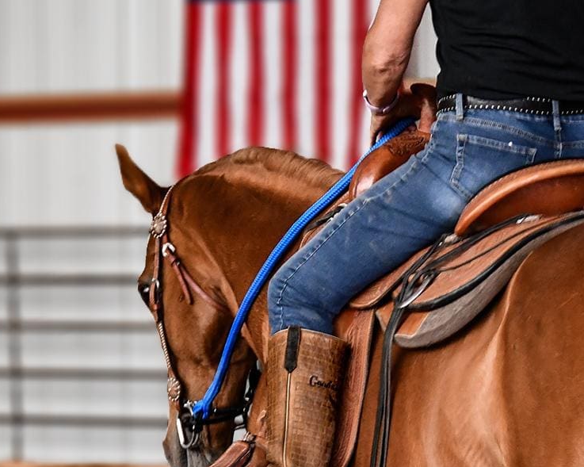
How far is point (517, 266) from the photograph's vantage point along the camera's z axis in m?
3.80

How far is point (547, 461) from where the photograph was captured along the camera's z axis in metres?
3.35

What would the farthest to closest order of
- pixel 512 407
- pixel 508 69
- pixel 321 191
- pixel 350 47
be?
pixel 350 47 > pixel 321 191 > pixel 508 69 > pixel 512 407

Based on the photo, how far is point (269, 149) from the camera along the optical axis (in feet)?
18.8

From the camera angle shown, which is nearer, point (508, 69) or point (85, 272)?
point (508, 69)

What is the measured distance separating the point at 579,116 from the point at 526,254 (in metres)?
0.57

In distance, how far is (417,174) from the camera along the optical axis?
4351 millimetres

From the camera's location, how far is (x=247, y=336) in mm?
5456

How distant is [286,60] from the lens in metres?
13.8

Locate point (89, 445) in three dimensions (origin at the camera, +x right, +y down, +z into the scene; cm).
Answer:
(-150, 157, 1553)

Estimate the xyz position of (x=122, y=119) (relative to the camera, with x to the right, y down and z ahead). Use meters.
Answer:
(-1.25, -0.84, 15.47)

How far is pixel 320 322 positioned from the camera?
14.8 ft

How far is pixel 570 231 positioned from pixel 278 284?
3.09ft

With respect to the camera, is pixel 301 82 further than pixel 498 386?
Yes

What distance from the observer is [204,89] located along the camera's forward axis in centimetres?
1389

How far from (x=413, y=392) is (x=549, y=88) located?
2.22 feet

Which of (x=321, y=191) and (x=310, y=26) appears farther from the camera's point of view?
(x=310, y=26)

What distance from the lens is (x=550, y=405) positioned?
3369 millimetres

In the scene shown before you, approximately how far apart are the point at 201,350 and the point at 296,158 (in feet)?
2.15

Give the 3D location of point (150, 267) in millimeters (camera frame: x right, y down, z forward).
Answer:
(-400, 97, 5951)

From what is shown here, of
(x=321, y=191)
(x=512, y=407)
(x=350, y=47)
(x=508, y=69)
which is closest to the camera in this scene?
(x=512, y=407)

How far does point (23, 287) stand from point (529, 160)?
1194cm

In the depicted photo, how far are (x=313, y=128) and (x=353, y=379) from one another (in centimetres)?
924
